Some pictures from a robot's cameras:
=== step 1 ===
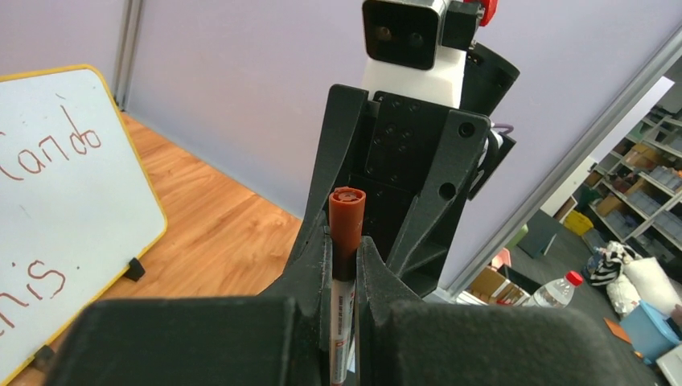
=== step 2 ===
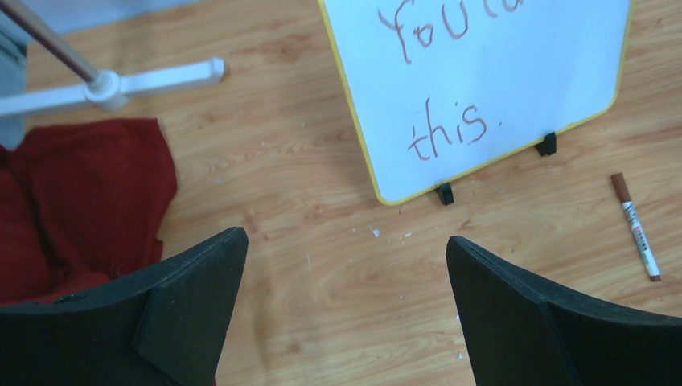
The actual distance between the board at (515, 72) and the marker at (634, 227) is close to 24.9 cm.
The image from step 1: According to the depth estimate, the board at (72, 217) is 43.1 cm from the camera.
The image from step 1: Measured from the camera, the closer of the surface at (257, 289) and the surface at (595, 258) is the surface at (257, 289).
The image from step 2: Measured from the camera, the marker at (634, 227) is 42.7 cm away.
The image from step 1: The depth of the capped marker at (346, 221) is 11.3 cm.
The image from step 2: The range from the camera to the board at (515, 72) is 38.7 cm.
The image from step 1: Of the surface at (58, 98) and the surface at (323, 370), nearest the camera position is the surface at (323, 370).
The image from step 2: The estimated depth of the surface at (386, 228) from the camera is 45.2 cm.
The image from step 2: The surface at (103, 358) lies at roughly 6.4 cm from the camera.
